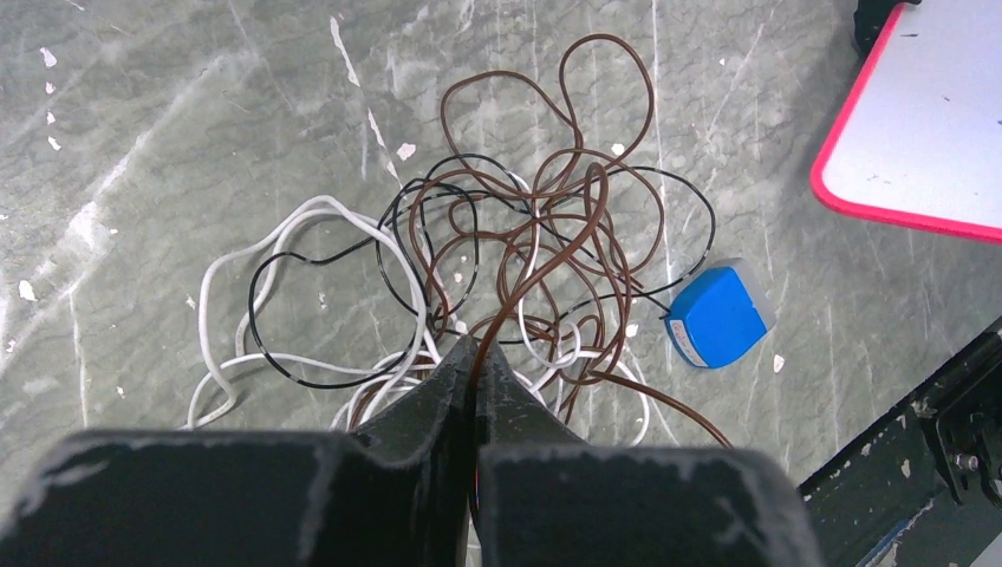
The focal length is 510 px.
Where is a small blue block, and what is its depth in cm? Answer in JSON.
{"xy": [717, 317], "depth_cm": 25.9}
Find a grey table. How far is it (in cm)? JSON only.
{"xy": [179, 142], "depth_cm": 19.2}
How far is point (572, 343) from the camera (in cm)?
24.9
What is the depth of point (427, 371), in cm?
22.4
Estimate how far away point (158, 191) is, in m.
0.188
